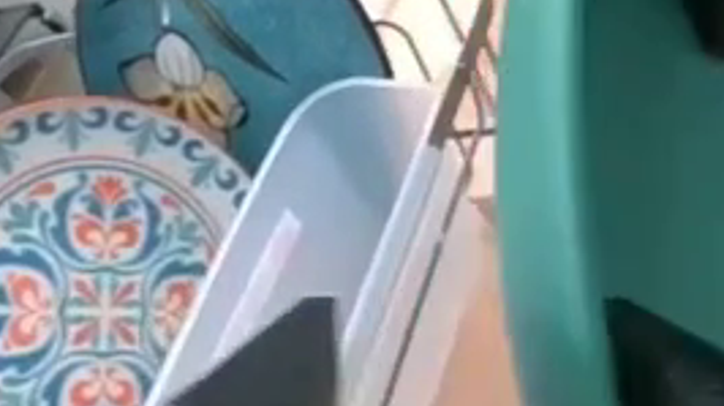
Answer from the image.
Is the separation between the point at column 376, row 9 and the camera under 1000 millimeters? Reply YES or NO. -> YES
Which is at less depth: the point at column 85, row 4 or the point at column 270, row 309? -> the point at column 270, row 309
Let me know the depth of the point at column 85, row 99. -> around 423 millimeters
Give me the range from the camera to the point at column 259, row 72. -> around 439 millimeters
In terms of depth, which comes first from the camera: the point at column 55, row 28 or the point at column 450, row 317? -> the point at column 450, row 317
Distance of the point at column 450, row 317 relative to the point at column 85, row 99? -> around 208 millimeters
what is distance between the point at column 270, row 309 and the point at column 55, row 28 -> around 2987 millimeters
